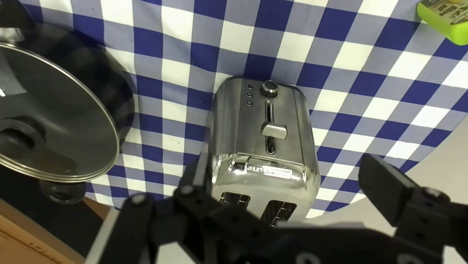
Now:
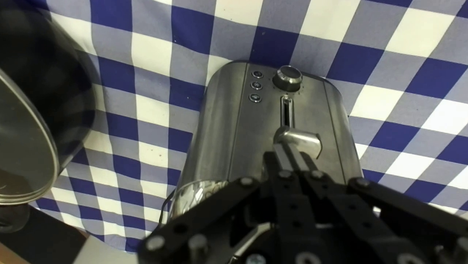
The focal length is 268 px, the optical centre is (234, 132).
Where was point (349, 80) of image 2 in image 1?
[311, 86]
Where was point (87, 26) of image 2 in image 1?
[131, 55]
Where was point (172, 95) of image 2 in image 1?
[189, 99]
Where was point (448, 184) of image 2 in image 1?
[386, 155]
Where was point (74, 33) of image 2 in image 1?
[121, 60]
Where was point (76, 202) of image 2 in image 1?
[108, 184]
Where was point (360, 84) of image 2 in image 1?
[319, 89]
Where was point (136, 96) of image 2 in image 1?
[163, 101]
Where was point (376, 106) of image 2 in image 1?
[330, 103]
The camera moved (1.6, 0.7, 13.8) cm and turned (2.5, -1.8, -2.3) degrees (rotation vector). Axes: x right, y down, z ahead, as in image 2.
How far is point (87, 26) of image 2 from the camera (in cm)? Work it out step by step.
Same point in image 1: (131, 55)
Lens distortion: small
Corrected for the turn = (131, 55) rotated by (-2.5, 1.8, 2.3) degrees = (145, 65)
Parallax in x = 145 - 87 = 58 px
Pixels from centre = 145 - 234 = -89 px
Depth = (focal length * move right - pixels from centre * move ahead) / parallax = (268 * 1.6 - (-89) * 13.8) / 58 = (428.8 - (-1228.2)) / 58 = 1657 / 58 = 28.6 cm
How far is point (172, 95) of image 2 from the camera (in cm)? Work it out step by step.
Same point in image 1: (189, 99)
Lens distortion: small
Corrected for the turn = (189, 99) rotated by (-2.5, 1.8, 2.3) degrees = (199, 109)
Parallax in x = 199 - 172 = 27 px
Pixels from centre = 199 - 234 = -35 px
Depth = (focal length * move right - pixels from centre * move ahead) / parallax = (268 * 1.6 - (-35) * 13.8) / 27 = (428.8 - (-483)) / 27 = 911.8 / 27 = 33.8 cm
